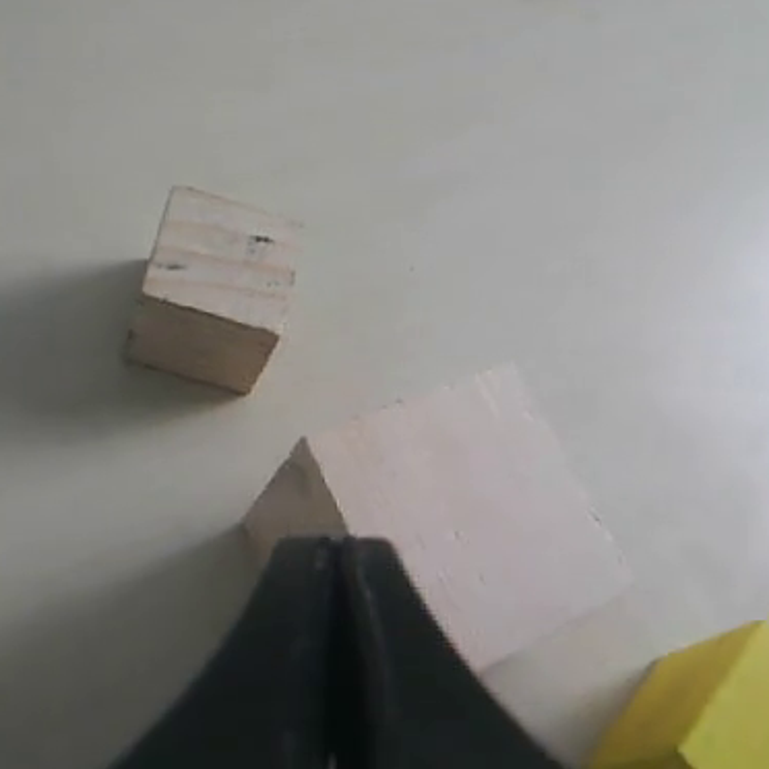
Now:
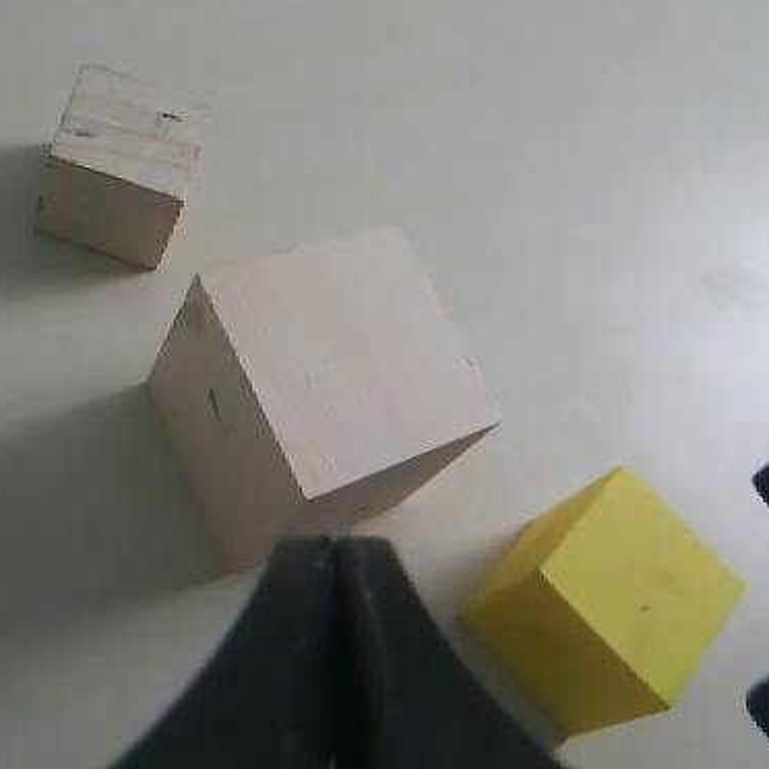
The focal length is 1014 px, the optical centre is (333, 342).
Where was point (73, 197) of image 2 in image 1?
[164, 331]
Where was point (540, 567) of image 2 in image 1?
[679, 746]
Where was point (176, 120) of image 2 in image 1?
[270, 244]
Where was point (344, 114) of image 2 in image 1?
[436, 208]
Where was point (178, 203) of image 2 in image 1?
[275, 337]
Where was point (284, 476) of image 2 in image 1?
hidden
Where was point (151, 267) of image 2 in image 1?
[244, 392]
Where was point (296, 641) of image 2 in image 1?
on the gripper
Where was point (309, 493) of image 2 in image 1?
hidden
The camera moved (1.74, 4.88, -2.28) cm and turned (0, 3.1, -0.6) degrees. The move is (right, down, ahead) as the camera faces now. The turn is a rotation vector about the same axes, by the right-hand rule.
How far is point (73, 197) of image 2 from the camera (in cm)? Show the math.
In image 1: (164, 331)
Lens distortion: small
Corrected for the turn = (164, 331) rotated by (0, -3.1, 0.6) degrees = (107, 329)
Parallax in y = 329 - 197 = 132 px
Pixels from centre = 329 - 342 = -13 px
Depth = (focal length * move down - pixels from centre * move ahead) / parallax = (1014 * 4.88 - (-13) * (-2.28)) / 132 = (4948.32 - 29.64) / 132 = 4918.68 / 132 = 37.3 cm
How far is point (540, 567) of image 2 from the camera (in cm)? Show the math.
In image 1: (679, 746)
Lens distortion: small
Corrected for the turn = (679, 746) rotated by (0, -3.1, 0.6) degrees = (615, 743)
Parallax in y = 743 - 567 = 176 px
Pixels from centre = 743 - 342 = 401 px
Depth = (focal length * move down - pixels from centre * move ahead) / parallax = (1014 * 4.88 - 401 * (-2.28)) / 176 = (4948.32 - (-914.28)) / 176 = 5862.6 / 176 = 33.3 cm
